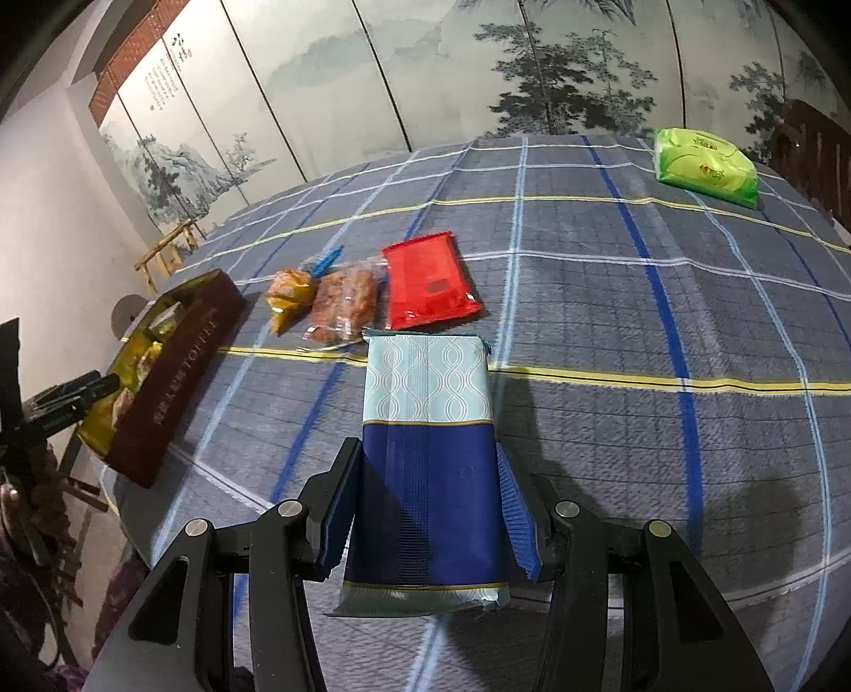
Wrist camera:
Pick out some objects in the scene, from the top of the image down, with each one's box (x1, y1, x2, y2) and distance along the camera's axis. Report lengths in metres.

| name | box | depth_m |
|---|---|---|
| brown wooden chair | [134, 219, 205, 295] | 1.118 |
| red snack packet | [382, 231, 482, 329] | 0.220 |
| clear plastic snack bag | [303, 261, 379, 347] | 0.224 |
| orange candy wrapper | [264, 269, 316, 335] | 0.244 |

